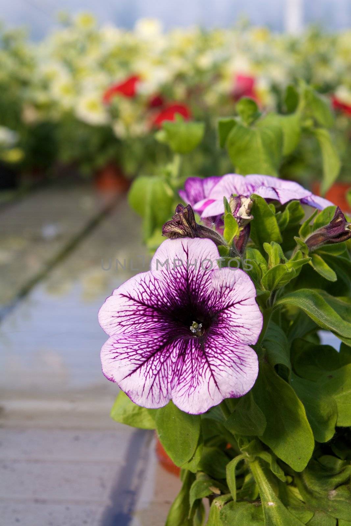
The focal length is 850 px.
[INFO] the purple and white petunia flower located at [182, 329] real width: 7.1 cm
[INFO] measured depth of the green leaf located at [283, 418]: 36.8 cm
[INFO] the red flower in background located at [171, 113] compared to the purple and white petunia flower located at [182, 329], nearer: The purple and white petunia flower
